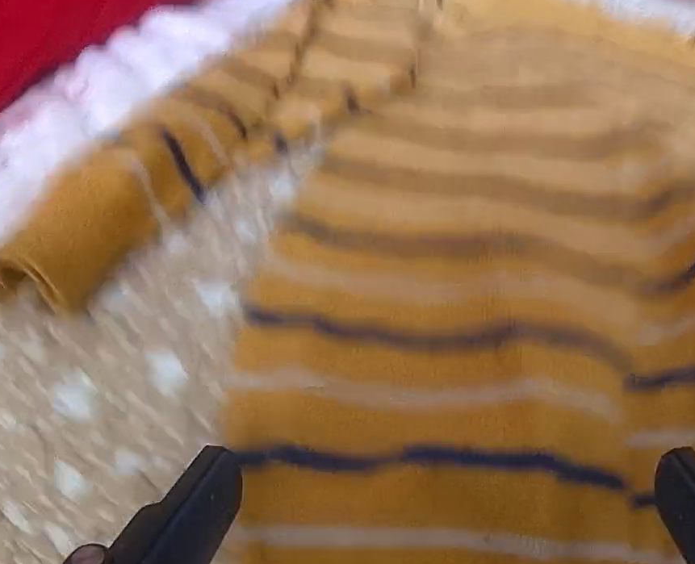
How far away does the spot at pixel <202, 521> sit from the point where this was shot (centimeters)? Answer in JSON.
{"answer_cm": 8.4}
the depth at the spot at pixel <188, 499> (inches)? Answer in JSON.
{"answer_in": 3.3}
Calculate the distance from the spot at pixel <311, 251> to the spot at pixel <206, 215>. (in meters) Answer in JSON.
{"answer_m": 0.046}
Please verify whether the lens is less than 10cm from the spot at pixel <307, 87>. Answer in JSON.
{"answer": false}
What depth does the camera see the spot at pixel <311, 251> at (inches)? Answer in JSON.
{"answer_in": 6.4}
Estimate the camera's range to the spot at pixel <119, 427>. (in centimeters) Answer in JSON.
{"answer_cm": 15.3}
